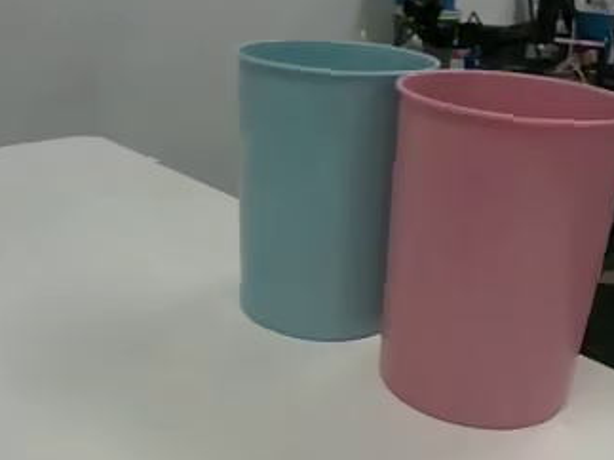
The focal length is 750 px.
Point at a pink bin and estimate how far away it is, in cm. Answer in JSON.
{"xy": [502, 217], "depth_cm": 45.6}
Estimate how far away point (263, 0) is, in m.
1.888
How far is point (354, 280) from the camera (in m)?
0.603
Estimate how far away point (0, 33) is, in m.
1.475
